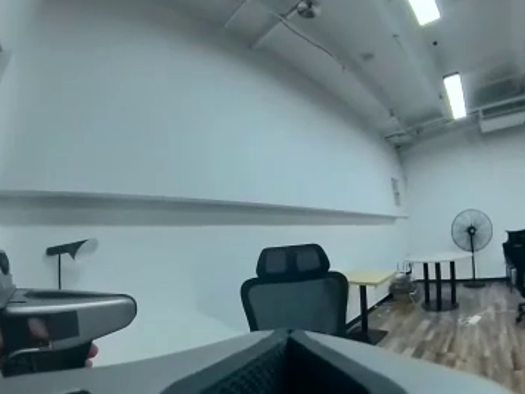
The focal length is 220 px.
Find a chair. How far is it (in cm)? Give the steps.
Pixel: (296, 287)
Endpoints: (242, 286), (347, 291)
Size in the image = sqrt((347 - 242)^2 + (291 - 286)^2) = 105 px
Real size ≈ 51.0 cm
Distance from the camera = focal length * real size / size in the image = 220 * 51.0 / 105 = 106.9 cm
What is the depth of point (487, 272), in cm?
314.8
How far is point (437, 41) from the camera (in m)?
1.88
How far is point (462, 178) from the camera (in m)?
3.48
